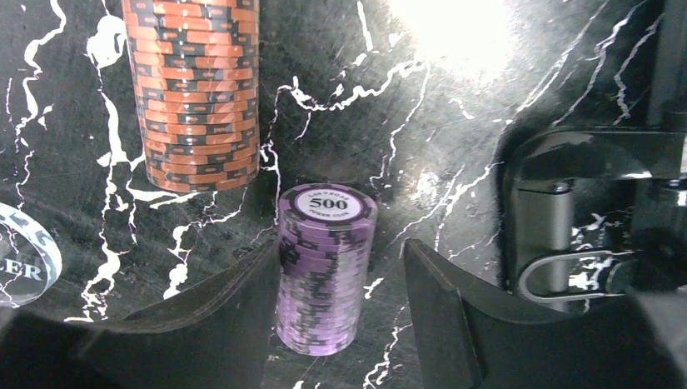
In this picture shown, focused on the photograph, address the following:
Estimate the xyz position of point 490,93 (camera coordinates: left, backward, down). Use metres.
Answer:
(-0.061, -0.150, -0.042)

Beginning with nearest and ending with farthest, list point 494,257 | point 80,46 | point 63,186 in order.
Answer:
point 80,46, point 63,186, point 494,257

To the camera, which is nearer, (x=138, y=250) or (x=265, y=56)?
(x=265, y=56)

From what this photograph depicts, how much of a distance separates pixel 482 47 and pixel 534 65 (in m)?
0.024

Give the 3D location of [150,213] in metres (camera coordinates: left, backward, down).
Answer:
(0.091, -0.170, 0.009)

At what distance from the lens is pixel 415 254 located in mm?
121

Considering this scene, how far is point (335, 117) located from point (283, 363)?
15.6cm

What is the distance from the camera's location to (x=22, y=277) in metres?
0.177

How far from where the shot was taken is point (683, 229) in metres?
0.137

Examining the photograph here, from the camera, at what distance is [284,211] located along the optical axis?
0.139 metres

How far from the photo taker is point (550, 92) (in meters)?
0.150

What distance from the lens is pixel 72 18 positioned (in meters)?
0.132

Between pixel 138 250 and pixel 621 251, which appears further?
pixel 138 250

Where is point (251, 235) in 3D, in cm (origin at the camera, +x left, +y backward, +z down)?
(4.5, -17.7, 2.0)

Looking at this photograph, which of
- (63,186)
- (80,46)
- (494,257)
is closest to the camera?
(80,46)

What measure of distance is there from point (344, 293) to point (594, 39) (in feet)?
0.466

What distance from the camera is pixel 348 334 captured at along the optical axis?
0.162 meters

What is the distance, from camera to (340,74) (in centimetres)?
14.5

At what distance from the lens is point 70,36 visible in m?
0.135

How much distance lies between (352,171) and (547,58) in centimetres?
9.2

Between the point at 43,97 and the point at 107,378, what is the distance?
0.146 meters

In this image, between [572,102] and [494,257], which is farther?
[494,257]

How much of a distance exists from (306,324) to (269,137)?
0.081 metres
